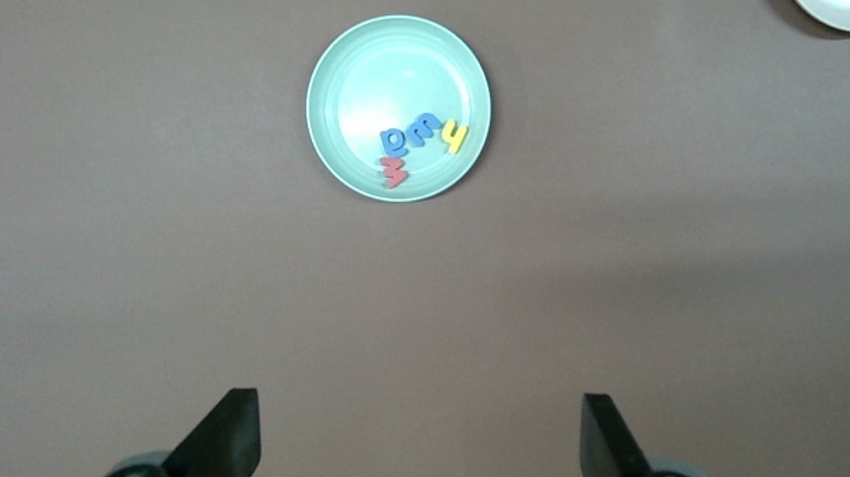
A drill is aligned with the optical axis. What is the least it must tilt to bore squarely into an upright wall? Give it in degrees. Roughly 81°
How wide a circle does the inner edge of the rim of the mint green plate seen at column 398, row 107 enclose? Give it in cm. Roughly 19 centimetres
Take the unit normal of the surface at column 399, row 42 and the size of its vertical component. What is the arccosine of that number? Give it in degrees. Roughly 25°
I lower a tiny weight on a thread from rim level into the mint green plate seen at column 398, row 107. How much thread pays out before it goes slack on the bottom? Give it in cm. Roughly 2 centimetres
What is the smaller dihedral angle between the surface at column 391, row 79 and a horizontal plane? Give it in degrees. Roughly 1°
